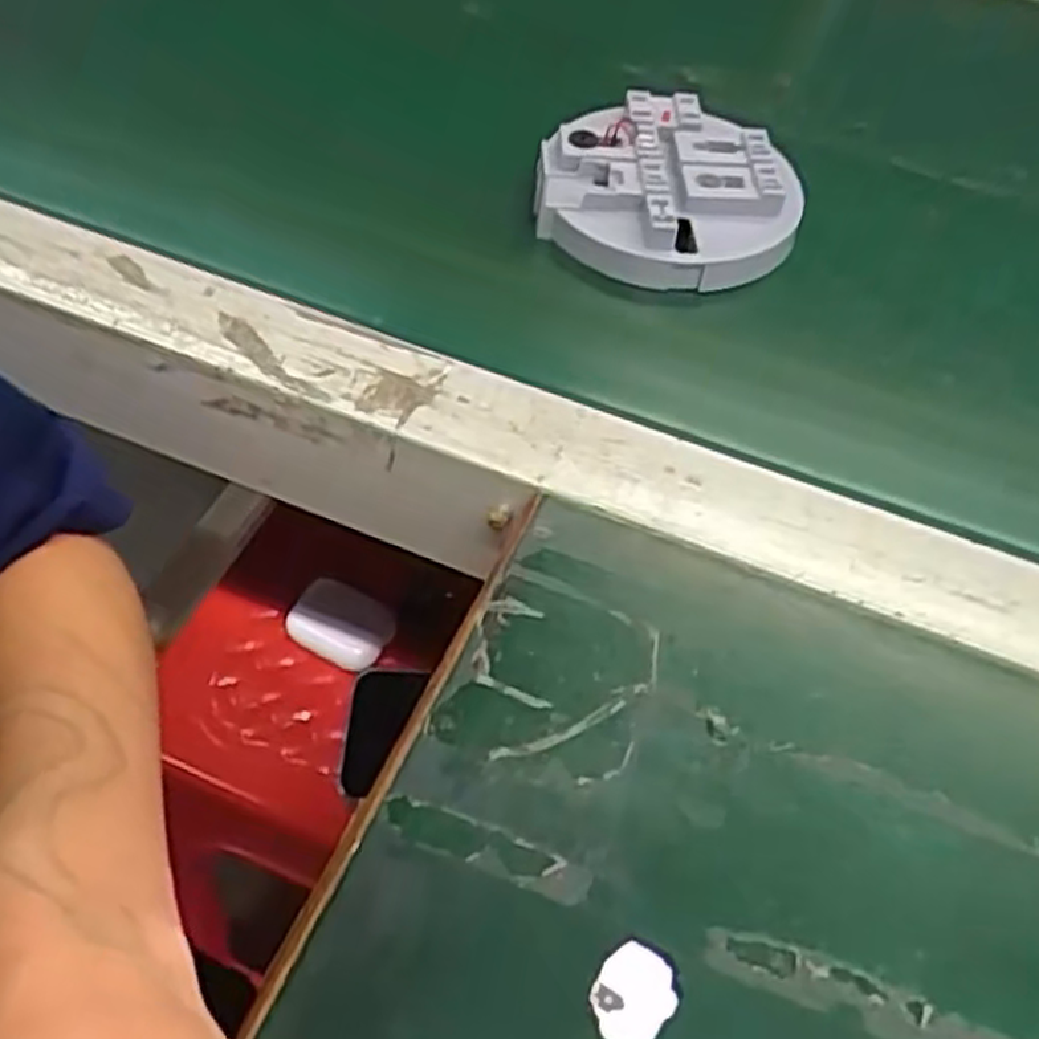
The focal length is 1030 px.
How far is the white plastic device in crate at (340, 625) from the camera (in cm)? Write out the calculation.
Opposite edges: (296, 600), (384, 648)
Real size ≈ 5.7 cm
Size in pixels = √((384 − 296)² + (648 − 600)²) = 100 px
Distance = focal length × real size / size in pixels = 1030 × 5.7 / 100 = 58.7 cm
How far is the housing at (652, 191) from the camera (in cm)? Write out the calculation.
Opposite edges: (534, 191), (803, 191)
Real size ≈ 10.5 cm
Size in pixels = 803 − 534 = 269 px
Distance = focal length × real size / size in pixels = 1030 × 10.5 / 269 = 40.2 cm
